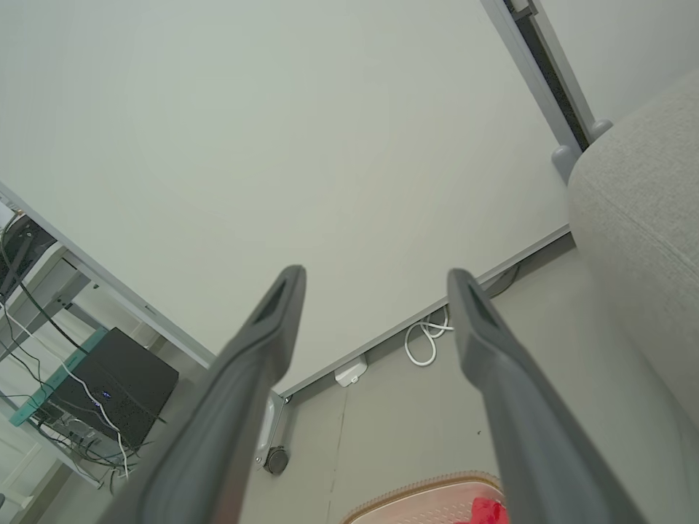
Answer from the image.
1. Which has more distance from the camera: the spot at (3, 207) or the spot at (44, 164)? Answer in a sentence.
Of the spot at (44, 164) and the spot at (3, 207), the camera is farther from the spot at (3, 207).
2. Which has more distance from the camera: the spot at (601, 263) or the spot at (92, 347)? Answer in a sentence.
Of the spot at (92, 347) and the spot at (601, 263), the camera is farther from the spot at (92, 347).
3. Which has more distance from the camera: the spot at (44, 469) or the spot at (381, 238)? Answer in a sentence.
Of the spot at (381, 238) and the spot at (44, 469), the camera is farther from the spot at (44, 469).
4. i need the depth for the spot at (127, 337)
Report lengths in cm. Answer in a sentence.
The z-distance from the camera to the spot at (127, 337) is 208.1 cm.
